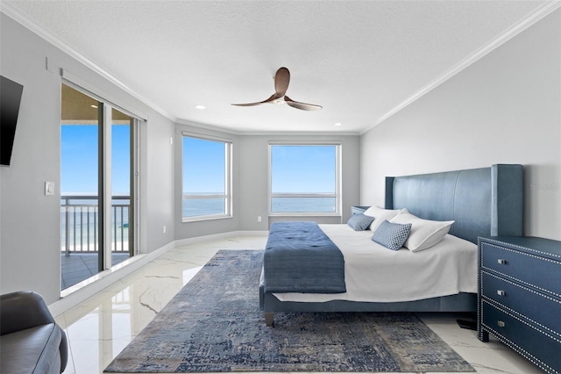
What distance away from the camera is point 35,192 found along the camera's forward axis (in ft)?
7.80

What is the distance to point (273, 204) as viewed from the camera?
676 cm

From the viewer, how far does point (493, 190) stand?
2.28 m

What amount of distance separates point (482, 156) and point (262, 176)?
15.0 feet

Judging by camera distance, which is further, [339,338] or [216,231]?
[216,231]

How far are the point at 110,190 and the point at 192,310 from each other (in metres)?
1.96

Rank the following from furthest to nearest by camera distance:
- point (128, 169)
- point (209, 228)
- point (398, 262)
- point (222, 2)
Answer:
point (209, 228), point (128, 169), point (398, 262), point (222, 2)

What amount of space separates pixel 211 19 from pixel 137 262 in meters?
3.35

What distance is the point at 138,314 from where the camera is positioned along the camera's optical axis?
261 cm

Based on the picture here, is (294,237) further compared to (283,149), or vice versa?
(283,149)

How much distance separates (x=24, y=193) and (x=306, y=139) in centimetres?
520

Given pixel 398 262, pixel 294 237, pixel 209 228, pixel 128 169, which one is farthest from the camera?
pixel 209 228

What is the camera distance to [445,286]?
236cm

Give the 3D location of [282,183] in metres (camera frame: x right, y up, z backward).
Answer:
(0.05, 0.10, -6.81)

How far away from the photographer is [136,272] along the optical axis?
3893mm

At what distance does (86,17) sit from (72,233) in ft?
12.4

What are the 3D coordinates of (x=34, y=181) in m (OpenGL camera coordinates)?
(-2.07, 0.05, -2.37)

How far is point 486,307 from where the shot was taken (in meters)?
2.07

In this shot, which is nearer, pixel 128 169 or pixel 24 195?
pixel 24 195

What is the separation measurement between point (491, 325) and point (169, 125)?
5.25 meters

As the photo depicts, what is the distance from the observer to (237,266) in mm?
4129

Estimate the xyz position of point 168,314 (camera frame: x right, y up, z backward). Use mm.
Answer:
(-1026, -1170, -2590)

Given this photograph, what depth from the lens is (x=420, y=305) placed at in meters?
2.39
